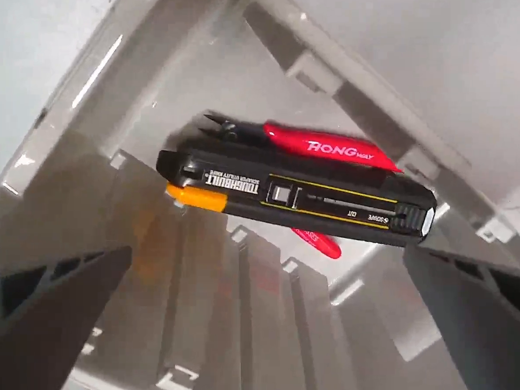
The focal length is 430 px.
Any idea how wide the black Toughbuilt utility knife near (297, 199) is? 4 cm
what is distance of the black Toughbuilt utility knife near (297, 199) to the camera 23 cm
